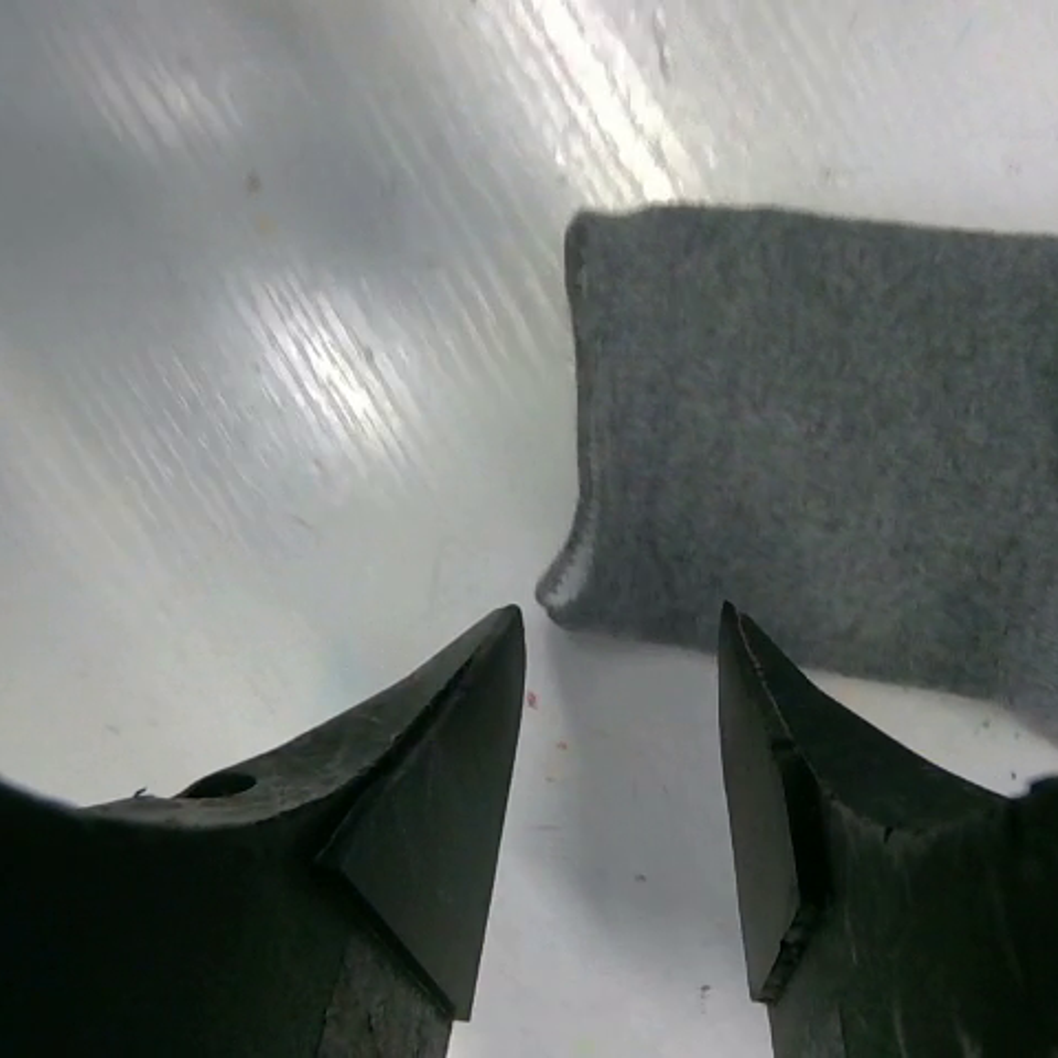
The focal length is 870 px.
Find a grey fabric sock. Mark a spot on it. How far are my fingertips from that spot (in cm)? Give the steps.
Where the fingertips would meet: pixel (617, 632), depth ≈ 14.9 cm
Grey fabric sock: pixel (1019, 472), depth ≈ 16.6 cm
Ahead = object depth − fingertip depth = 16.6 − 14.9 = 1.7 cm
Right of the fingertips ≈ 7.7 cm
Down from the fingertips ≈ -2.8 cm
Distance = √(ahead² + right² + down²) = √(1.7² + 7.7² + (-2.8)²) = 8.4 cm
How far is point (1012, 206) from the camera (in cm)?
15.8
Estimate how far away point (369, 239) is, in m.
0.157
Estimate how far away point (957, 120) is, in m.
0.156
